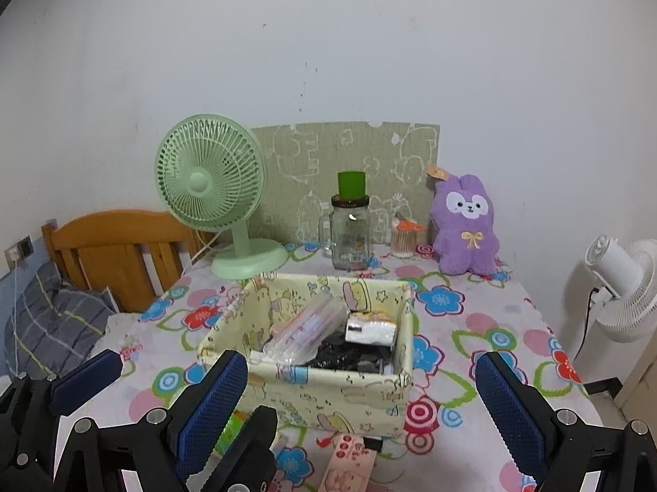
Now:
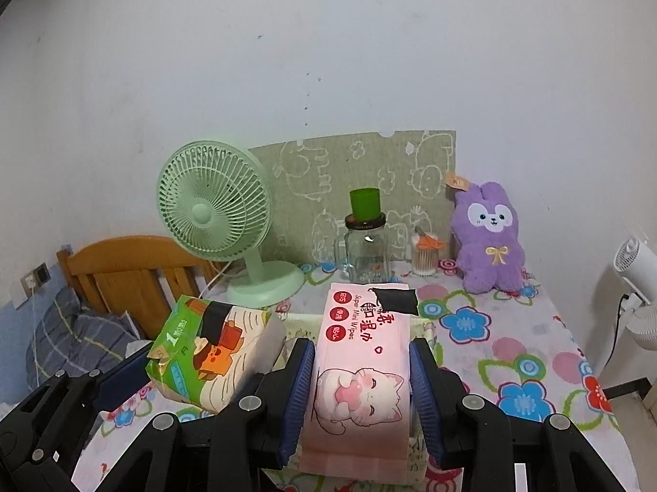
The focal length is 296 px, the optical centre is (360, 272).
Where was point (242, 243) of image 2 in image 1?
[234, 213]
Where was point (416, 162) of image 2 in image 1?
[400, 152]
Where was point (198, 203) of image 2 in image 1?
[196, 172]
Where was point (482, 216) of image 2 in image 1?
[459, 203]
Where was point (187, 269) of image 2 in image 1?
[172, 244]
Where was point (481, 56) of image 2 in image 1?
[469, 59]
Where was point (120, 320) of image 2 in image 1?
[101, 295]
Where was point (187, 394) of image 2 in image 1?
moved
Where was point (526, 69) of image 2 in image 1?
[510, 74]
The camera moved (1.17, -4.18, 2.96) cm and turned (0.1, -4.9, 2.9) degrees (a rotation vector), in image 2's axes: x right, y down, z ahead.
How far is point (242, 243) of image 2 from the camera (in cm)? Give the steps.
Same point in image 1: (234, 213)
Lens distortion: too large to triangulate
Depth ≈ 45.9 cm
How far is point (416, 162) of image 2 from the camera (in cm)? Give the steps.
Same point in image 1: (400, 152)
Lens distortion: too large to triangulate
Depth ≈ 56.3 cm
